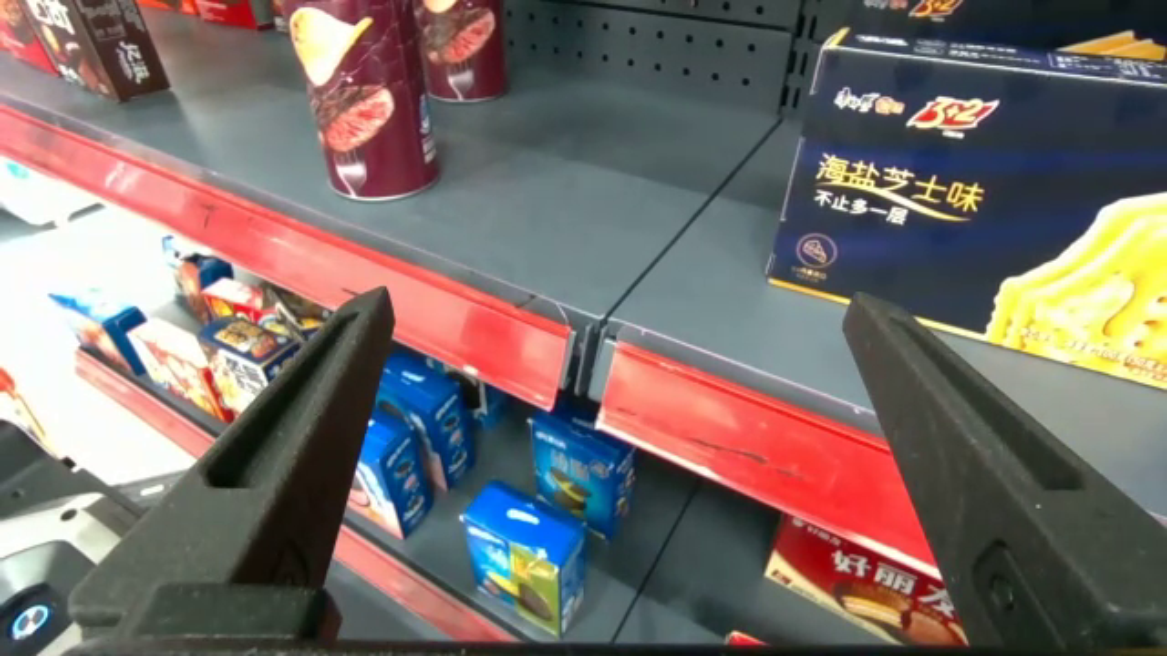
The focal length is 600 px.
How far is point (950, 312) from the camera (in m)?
0.268
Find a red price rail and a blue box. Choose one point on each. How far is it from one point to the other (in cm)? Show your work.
Red price rail: at (726, 385), depth: about 25.2 cm
Blue box: at (524, 538), depth: about 51.0 cm
Gap in the image plane: about 19.3 cm
Depth gap = 51.0 - 25.2 = 25.8 cm
Total distance = sqrt(gap in the image plane^2 + depth gap^2) = sqrt(19.3^2 + 25.8^2) = 32.2 cm
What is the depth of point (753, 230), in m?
0.337
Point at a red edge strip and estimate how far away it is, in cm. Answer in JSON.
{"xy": [378, 567], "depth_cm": 65.1}
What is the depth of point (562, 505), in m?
0.644
